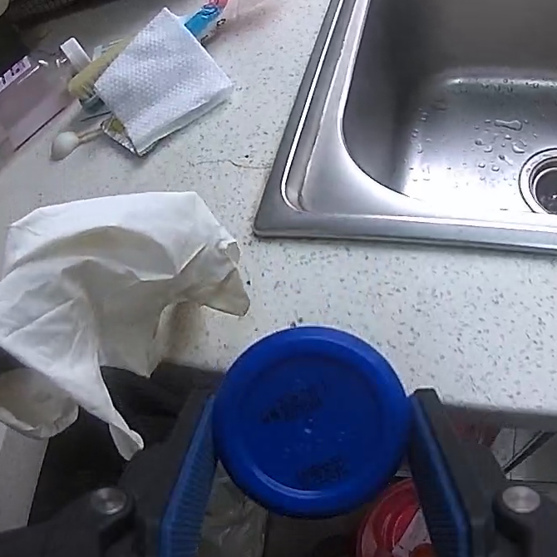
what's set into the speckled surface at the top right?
a metal sink
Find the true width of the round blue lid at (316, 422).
0.044 m
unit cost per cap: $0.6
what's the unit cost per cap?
The unit cost is $0.6 per cap.
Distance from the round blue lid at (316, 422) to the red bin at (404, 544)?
0.802 m
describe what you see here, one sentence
A gripper holds something with a round blue lid in front of a speckled counter with a steel sink, a crumpled white cloth-like item and some small items at the top left.
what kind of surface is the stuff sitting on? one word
Countertop
